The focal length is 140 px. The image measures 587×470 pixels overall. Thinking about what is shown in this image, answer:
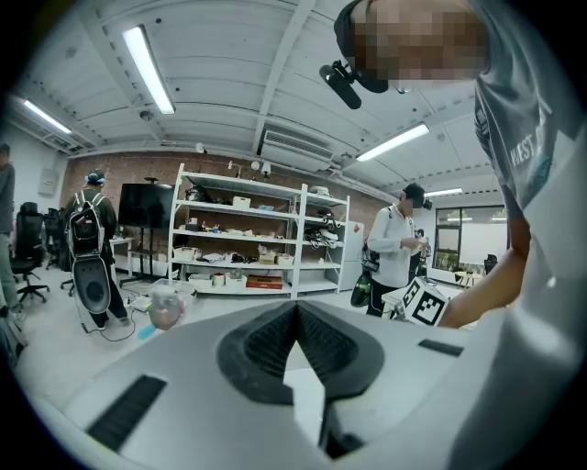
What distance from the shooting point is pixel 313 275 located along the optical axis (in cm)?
289.8

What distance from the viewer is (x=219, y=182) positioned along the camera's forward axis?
1941 mm

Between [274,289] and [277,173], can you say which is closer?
[274,289]

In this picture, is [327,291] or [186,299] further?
[327,291]

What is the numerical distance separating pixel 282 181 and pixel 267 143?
0.874 metres

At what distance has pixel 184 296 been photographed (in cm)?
140.4

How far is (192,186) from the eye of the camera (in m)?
2.105

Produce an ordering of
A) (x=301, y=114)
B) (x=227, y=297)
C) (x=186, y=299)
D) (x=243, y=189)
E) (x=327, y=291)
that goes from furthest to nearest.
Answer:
1. (x=327, y=291)
2. (x=243, y=189)
3. (x=227, y=297)
4. (x=301, y=114)
5. (x=186, y=299)

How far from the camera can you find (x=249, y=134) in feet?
7.169

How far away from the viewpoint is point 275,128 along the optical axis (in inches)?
76.32

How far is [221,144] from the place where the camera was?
8.128 feet

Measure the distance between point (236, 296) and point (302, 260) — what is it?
1.387 m

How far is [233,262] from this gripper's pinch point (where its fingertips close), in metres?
2.123

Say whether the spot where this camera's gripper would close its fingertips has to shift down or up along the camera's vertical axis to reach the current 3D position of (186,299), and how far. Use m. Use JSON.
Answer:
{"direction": "down", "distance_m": 0.812}

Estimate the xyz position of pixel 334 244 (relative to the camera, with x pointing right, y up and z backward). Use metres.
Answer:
(0.707, -0.211, -2.459)

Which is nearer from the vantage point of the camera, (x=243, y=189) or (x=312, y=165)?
(x=243, y=189)

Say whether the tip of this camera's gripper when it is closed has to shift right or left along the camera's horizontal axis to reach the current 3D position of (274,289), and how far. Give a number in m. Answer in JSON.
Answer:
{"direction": "left", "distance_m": 0.342}

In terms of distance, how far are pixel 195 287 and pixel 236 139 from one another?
8.980 ft

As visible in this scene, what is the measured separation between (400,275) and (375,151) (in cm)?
174.7

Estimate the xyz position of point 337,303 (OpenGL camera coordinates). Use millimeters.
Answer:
(704, -1189, -2147)

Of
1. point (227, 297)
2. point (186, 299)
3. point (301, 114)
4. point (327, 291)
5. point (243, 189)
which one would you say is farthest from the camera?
point (327, 291)

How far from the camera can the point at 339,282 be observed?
255.7 cm

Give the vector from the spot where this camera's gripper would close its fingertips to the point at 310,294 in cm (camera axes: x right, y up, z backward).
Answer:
(27.2, -107.8, -232.4)

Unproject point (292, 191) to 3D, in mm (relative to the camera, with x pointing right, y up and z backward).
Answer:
(-50, 663, -2159)

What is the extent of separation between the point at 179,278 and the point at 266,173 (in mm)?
2418

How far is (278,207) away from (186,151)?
2.246 m

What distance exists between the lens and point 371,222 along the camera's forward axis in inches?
147.76
